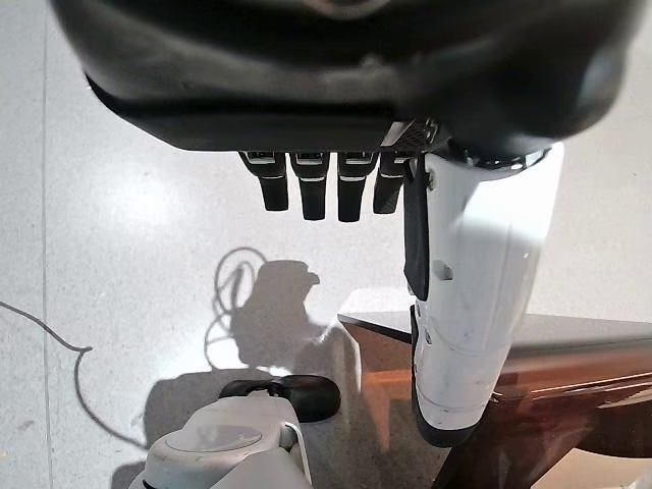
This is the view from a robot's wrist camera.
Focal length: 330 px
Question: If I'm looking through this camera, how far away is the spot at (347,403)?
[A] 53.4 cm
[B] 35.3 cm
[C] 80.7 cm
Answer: A

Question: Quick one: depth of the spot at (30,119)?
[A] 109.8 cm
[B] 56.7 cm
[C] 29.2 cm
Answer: B

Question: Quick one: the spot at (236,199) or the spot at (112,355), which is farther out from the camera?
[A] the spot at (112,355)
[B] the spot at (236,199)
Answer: B

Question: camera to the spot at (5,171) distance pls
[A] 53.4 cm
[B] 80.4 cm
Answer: A

